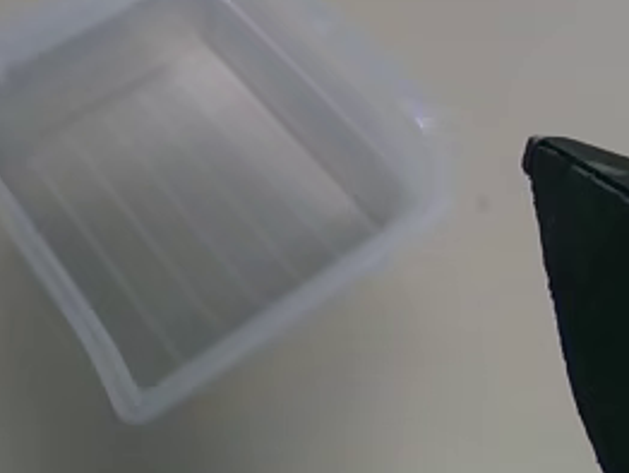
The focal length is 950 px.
Q1. Work out how far the surface at (x=627, y=310) is from the camera's viewpoint. [metres] No need to be exact.
A1. The surface at (x=627, y=310) sits about 0.10 m away.

Q2. Depth of the surface at (x=618, y=428) from the viewer? [metres] No need to be exact.
A2. 0.10 m from the camera.

Q3. What's the distance to the surface at (x=610, y=406) from the camera position? [metres] No need to be exact.
A3. Depth: 0.11 m.

